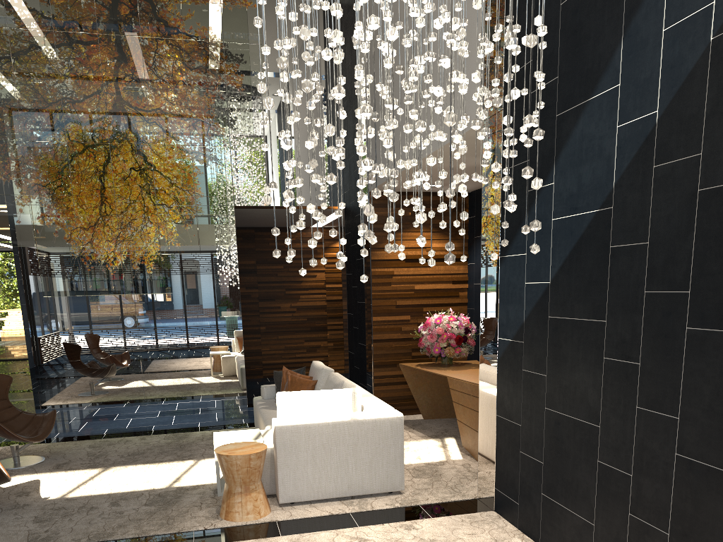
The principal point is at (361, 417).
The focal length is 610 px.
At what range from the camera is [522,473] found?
4.11m

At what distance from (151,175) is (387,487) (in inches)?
191

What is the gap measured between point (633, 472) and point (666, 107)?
165 cm

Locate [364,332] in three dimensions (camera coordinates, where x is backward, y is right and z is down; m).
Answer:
(-8.03, 0.04, -1.12)

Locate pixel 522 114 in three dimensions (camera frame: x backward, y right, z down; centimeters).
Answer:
(-378, 100, -188)

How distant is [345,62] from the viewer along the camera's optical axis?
7.94m

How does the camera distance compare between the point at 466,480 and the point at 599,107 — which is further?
the point at 466,480

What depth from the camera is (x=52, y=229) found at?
699 centimetres

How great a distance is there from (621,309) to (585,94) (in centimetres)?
116

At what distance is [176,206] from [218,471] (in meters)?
3.85

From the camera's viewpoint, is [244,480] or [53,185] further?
[53,185]

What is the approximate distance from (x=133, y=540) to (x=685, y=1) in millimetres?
4249

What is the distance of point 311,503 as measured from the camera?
484 cm

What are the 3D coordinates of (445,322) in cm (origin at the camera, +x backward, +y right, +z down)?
(-688, 95, -107)

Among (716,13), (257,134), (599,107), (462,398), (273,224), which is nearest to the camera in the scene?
(716,13)

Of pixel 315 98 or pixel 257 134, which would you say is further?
pixel 257 134

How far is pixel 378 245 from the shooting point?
7.47 m

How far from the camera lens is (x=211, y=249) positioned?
8.32m

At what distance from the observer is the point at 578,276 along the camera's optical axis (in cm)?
333

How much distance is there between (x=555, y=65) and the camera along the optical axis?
3393 millimetres

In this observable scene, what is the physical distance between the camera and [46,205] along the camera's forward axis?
22.8 feet

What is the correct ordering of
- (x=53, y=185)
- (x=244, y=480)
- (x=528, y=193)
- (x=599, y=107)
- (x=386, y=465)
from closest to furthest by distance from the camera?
(x=599, y=107), (x=528, y=193), (x=244, y=480), (x=386, y=465), (x=53, y=185)

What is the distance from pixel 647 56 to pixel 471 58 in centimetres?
200
